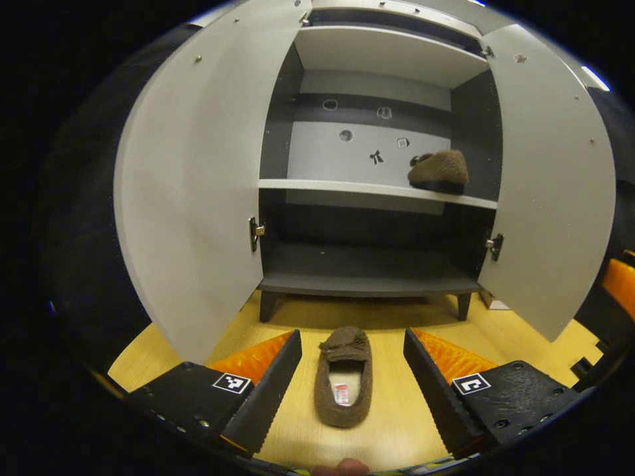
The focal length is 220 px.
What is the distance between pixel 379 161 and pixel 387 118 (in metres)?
0.17

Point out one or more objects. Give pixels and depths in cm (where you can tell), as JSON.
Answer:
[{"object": "brown slipper", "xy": [344, 376]}, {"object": "bottom shelf", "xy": [362, 274], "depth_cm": 40.6}]

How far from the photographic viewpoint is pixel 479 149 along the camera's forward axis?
1.230ft

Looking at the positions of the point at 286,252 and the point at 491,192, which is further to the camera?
the point at 286,252

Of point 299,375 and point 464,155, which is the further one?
point 464,155

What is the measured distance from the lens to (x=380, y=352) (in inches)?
12.51

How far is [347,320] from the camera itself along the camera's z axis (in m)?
0.42

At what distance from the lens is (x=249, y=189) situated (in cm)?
32.5

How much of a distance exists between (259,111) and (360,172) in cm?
39.7

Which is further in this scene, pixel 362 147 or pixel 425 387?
pixel 362 147

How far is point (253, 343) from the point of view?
349mm

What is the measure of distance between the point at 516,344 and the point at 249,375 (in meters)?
0.51

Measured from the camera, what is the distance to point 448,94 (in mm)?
469

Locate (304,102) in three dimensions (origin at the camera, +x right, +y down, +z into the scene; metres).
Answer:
(-0.064, -0.486, 0.543)

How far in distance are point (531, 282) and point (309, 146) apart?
0.67 metres

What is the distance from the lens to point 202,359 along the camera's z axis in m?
0.17

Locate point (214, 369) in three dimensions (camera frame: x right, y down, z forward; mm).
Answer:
(-61, 80, 85)

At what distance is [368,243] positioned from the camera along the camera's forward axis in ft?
2.00
